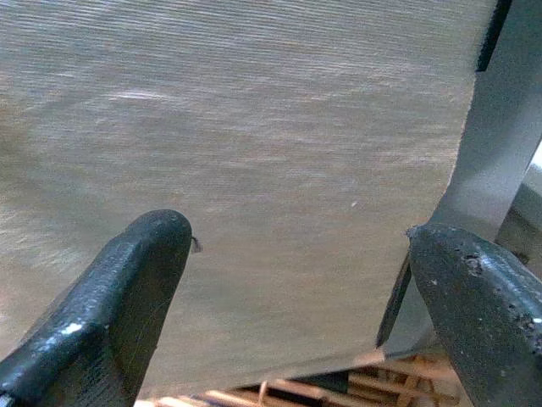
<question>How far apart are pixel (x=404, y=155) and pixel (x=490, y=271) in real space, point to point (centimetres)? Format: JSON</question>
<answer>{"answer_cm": 16.0}</answer>
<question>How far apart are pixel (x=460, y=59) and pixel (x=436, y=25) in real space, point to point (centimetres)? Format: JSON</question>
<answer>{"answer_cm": 2.7}</answer>
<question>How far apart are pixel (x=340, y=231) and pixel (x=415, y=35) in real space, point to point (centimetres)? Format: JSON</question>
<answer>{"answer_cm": 12.6}</answer>
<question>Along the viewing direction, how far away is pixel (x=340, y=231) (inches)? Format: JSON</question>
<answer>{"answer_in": 9.3}</answer>
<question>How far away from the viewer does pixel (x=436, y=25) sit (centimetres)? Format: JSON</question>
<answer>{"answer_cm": 18.1}</answer>
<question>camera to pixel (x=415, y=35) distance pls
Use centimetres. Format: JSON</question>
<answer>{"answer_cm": 18.1}</answer>
